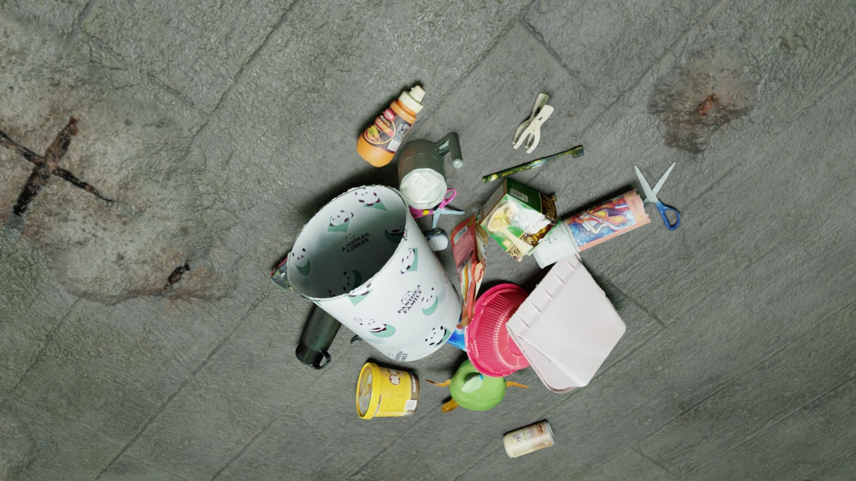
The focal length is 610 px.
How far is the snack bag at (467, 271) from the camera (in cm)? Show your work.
Edge pixels: (461, 222), (469, 323)
Physical size across the line of sight ≈ 18.2 cm
Size in the image = √((469 − 461)² + (323 − 222)²) = 101 px
Depth = focal length × physical size ÷ size in the image = 610 × 18.2 ÷ 101 = 109.9 cm
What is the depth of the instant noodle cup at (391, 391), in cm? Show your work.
Edge pixels: (356, 391), (419, 391)
Physical size across the line of sight ≈ 13.9 cm
Size in the image = 419 − 356 = 63 px
Depth = focal length × physical size ÷ size in the image = 610 × 13.9 ÷ 63 = 134.6 cm
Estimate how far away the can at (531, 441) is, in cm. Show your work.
Edge pixels: (504, 447), (552, 431)
Physical size across the line of sight ≈ 12.4 cm
Size in the image = √((552 − 504)² + (447 − 431)²) = 51 px
Depth = focal length × physical size ÷ size in the image = 610 × 12.4 ÷ 51 = 148.3 cm
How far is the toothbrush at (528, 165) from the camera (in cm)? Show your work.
Edge pixels: (482, 182), (583, 149)
Physical size across the line of sight ≈ 19.0 cm
Size in the image = √((583 − 482)² + (182 − 149)²) = 106 px
Depth = focal length × physical size ÷ size in the image = 610 × 19.0 ÷ 106 = 109.3 cm
